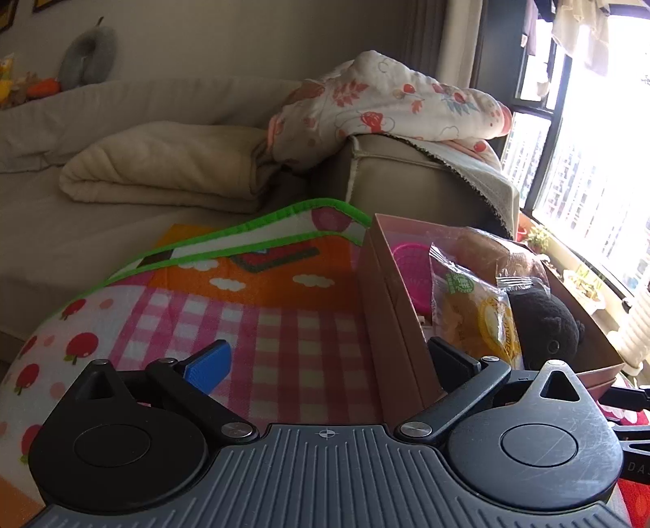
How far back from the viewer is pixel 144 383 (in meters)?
0.08

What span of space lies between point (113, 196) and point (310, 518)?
0.63 meters

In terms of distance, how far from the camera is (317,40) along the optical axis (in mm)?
889

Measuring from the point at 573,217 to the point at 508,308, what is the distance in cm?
254.8

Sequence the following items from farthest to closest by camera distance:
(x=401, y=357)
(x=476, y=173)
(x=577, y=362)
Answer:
(x=476, y=173), (x=577, y=362), (x=401, y=357)

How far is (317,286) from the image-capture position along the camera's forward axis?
28.7cm

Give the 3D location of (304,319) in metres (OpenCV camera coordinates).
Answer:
(-0.018, 0.042, 0.244)

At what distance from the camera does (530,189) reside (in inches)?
88.49

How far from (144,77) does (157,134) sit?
598mm

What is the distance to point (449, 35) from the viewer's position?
20.69 inches

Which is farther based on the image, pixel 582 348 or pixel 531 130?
pixel 531 130

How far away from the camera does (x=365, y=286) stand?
0.870ft

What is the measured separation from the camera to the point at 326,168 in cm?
47.1

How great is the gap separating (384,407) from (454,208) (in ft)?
0.89

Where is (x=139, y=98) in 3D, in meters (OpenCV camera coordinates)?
(-0.589, -0.535, 0.716)

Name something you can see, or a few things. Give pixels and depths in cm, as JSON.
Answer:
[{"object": "folded cream blanket", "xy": [163, 167], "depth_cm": 46.1}, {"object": "colourful play mat", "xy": [252, 324], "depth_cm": 22.9}, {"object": "cardboard box", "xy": [391, 324], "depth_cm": 18.4}]

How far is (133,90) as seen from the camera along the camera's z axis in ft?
2.31
